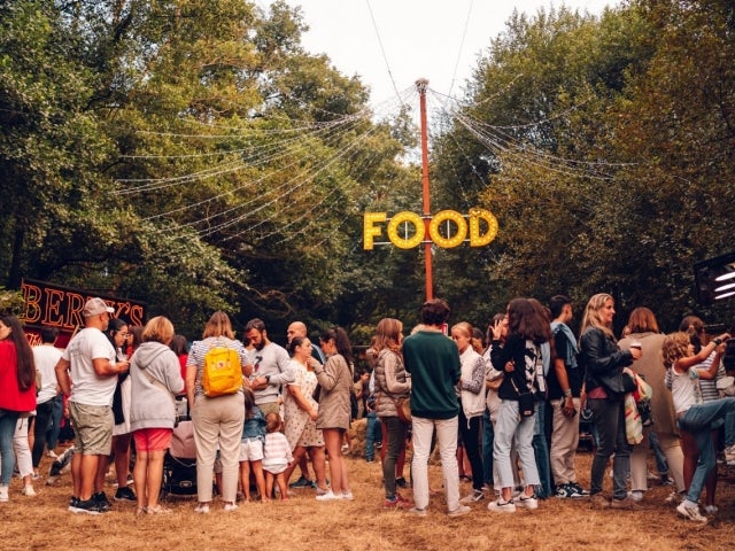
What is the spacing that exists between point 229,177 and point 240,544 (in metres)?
21.8

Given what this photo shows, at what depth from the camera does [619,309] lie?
26.3 m

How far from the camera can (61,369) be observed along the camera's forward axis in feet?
28.9

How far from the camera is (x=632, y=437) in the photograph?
27.5ft

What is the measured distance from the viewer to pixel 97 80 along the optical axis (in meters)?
21.8

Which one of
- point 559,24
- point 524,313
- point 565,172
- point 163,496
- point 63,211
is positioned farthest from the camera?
point 559,24

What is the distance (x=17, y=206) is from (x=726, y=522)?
48.2 feet

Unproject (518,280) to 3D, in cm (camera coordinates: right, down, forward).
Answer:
(490, 17, 2924)

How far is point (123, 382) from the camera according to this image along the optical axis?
9.68m

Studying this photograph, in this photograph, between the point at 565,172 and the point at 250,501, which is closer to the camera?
the point at 250,501

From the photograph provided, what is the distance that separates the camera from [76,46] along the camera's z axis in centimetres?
2173

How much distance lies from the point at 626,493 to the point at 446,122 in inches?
1147

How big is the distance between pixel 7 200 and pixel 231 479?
37.4ft

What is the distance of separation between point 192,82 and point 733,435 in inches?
849

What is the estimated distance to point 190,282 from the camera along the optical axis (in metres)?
23.6

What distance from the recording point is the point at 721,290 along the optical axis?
866 cm

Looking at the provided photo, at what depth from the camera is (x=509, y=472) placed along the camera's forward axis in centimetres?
836

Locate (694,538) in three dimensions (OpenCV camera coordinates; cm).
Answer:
(258, 208, 708)

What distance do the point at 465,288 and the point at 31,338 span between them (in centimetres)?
2259

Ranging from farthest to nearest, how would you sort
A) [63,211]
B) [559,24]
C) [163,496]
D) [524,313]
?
1. [559,24]
2. [63,211]
3. [163,496]
4. [524,313]

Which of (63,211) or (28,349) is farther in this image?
(63,211)

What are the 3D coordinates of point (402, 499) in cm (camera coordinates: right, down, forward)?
(35, 226, 908)

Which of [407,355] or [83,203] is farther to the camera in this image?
[83,203]
